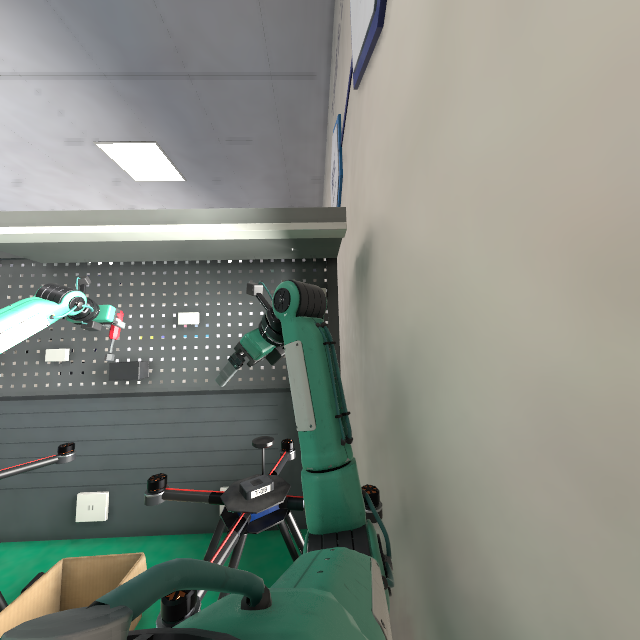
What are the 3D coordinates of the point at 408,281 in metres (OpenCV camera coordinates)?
(0.152, -0.066, 0.437)

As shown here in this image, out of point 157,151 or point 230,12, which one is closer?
point 230,12

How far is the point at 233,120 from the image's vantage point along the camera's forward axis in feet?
7.230

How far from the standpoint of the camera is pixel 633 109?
0.423 feet

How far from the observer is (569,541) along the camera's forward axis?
0.548 feet

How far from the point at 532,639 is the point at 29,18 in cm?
303.5

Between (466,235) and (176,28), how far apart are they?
2362 millimetres

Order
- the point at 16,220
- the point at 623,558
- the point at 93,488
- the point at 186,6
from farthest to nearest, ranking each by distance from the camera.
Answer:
1. the point at 186,6
2. the point at 93,488
3. the point at 16,220
4. the point at 623,558

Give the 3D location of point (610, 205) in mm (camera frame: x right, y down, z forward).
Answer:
(159, -63, 140)

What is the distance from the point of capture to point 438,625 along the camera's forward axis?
35.6cm

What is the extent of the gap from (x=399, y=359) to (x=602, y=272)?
1.193 ft

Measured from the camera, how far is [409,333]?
438 mm

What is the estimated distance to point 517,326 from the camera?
0.206 m

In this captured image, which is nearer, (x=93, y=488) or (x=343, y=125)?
(x=93, y=488)

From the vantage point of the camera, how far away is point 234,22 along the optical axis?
5.040 ft

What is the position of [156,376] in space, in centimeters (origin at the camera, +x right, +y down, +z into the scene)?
(-58.8, 20.3, 91.7)

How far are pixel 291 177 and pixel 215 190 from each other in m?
0.996

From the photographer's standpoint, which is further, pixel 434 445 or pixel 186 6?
pixel 186 6

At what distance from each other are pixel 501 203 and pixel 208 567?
0.294 metres

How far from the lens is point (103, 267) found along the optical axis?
3.117ft

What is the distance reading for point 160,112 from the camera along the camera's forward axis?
83.11 inches

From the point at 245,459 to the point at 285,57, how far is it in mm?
2420

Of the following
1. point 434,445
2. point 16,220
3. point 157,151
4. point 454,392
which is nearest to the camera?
point 454,392
